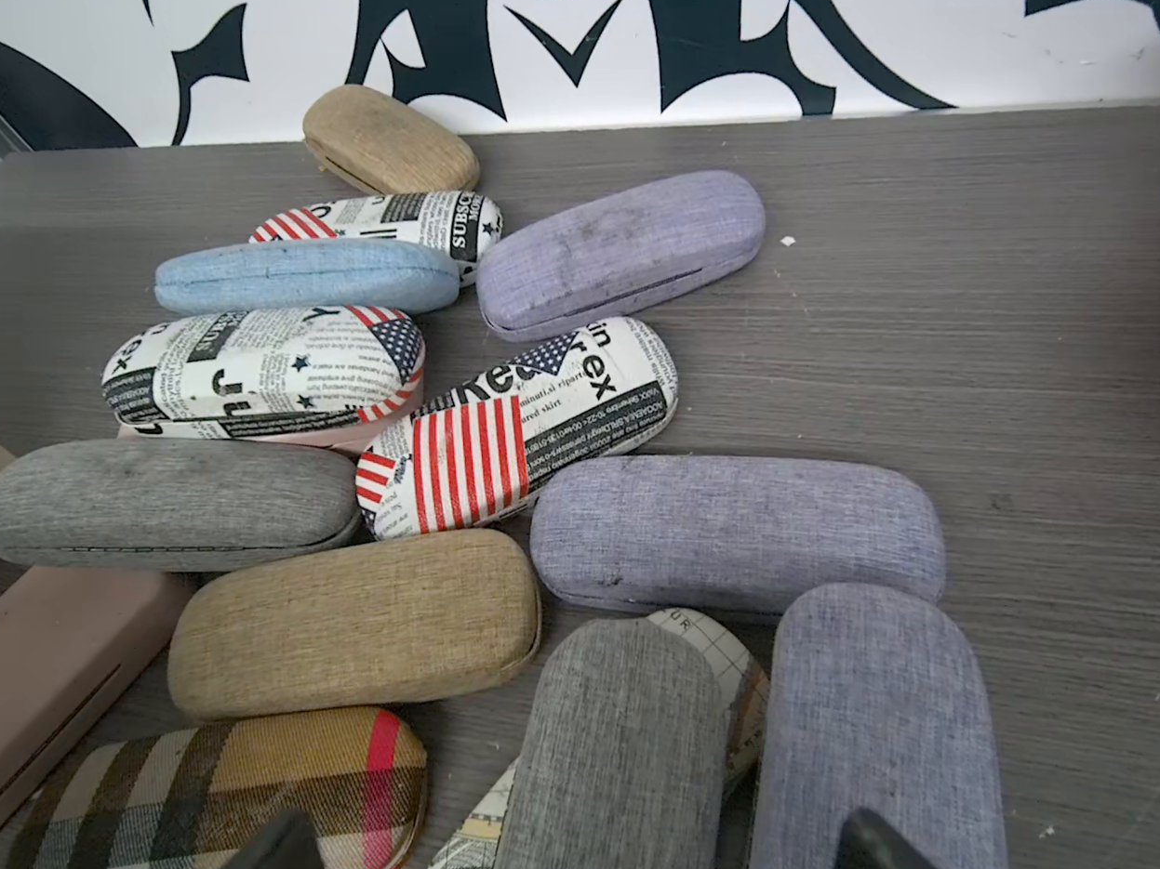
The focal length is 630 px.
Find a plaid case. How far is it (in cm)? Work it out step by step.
Location: (137, 822)
Opposite edges: (15, 843), (425, 786)
Size in the image = √((425 − 15)² + (843 − 786)²) = 414 px
True size ≈ 15.7 cm
Depth = focal length × true size ÷ size in the image = 630 × 15.7 ÷ 414 = 23.9 cm
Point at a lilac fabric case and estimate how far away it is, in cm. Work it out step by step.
Location: (639, 246)
Opposite edges: (479, 301), (763, 206)
Size in the image = √((763 − 479)² + (301 − 206)²) = 299 px
True size ≈ 15.7 cm
Depth = focal length × true size ÷ size in the image = 630 × 15.7 ÷ 299 = 33.1 cm
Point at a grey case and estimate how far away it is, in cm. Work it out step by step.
Location: (193, 506)
Opposite edges: (165, 571), (167, 440)
Size in the image = √((167 − 165)² + (571 − 440)²) = 131 px
True size ≈ 5.8 cm
Depth = focal length × true size ÷ size in the image = 630 × 5.8 ÷ 131 = 27.9 cm
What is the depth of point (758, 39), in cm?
40.9
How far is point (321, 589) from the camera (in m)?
0.25
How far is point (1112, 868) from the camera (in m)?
0.20
